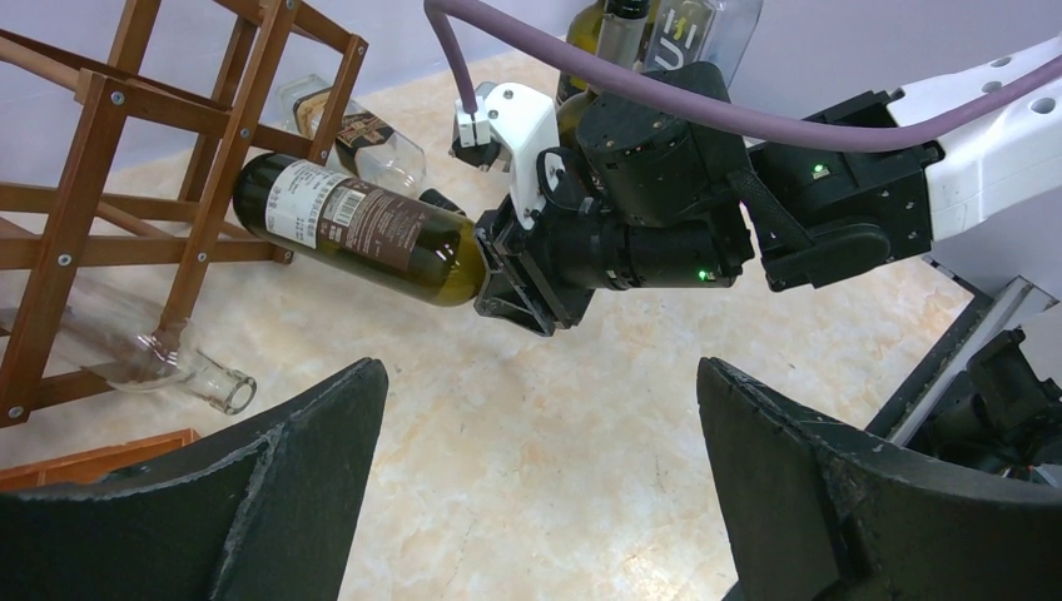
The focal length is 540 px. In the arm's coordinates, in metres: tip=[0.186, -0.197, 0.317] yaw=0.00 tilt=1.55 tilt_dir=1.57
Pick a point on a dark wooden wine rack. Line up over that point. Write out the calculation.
Dark wooden wine rack: pixel (115, 94)
Spot straight below the gripper: (492, 597)
Error right in the picture ~ -0.245 m
Error up in the picture ~ 0.212 m
Picture right, in the arm's axes = (cos(yaw), sin(yaw)) = (cos(0.00), sin(0.00)) = (1.000, 0.000)
Picture up, in the arm's axes = (-sin(yaw), cos(yaw)) = (0.000, 1.000)
Move = error right * picture right + error up * picture up = -0.245 * (1.000, 0.000) + 0.212 * (0.000, 1.000) = (-0.245, 0.212) m
Target = tip + move = (0.186, -0.197) + (-0.245, 0.212) = (-0.059, 0.015) m
Length of the move = sqrt((-0.245)**2 + 0.212**2) = 0.324 m
Lined up to begin with (within 0.02 m)? 0.324 >= 0.02, so no
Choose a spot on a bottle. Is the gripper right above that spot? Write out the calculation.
Bottle: pixel (373, 232)
Spot straight below the gripper: (492, 597)
Error right in the picture ~ -0.104 m
Error up in the picture ~ 0.205 m
Picture right, in the arm's axes = (cos(yaw), sin(yaw)) = (cos(0.00), sin(0.00)) = (1.000, 0.000)
Picture up, in the arm's axes = (-sin(yaw), cos(yaw)) = (0.000, 1.000)
Move = error right * picture right + error up * picture up = -0.104 * (1.000, 0.000) + 0.205 * (0.000, 1.000) = (-0.104, 0.205) m
Target = tip + move = (0.186, -0.197) + (-0.104, 0.205) = (0.082, 0.008) m
Length of the move = sqrt((-0.104)**2 + 0.205**2) = 0.230 m
Lined up (within 0.02 m)? 0.230 >= 0.02, so no
